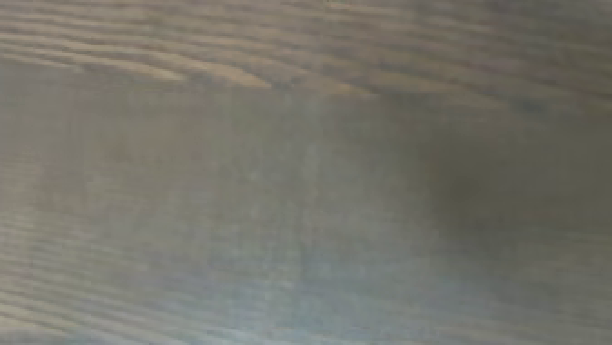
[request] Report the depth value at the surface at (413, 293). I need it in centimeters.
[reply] 35.5
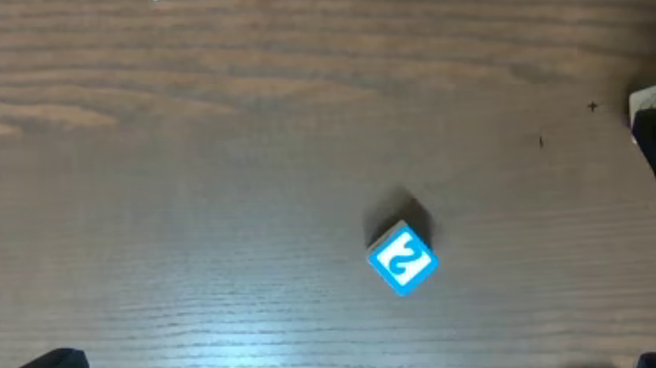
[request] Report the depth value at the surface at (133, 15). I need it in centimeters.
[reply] 35.3
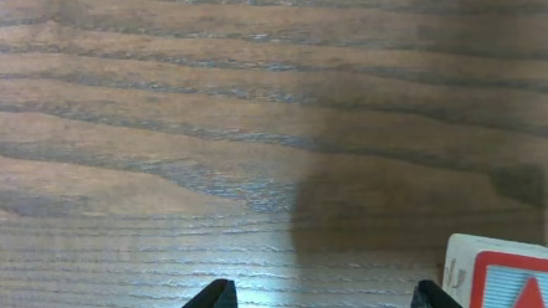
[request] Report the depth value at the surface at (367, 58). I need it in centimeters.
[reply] 13.0
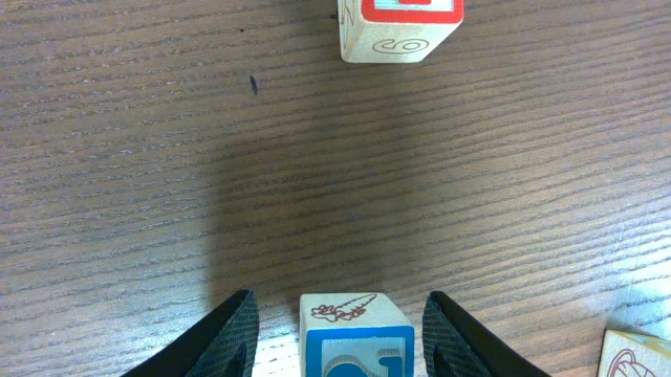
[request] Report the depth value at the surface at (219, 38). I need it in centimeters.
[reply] 11.2
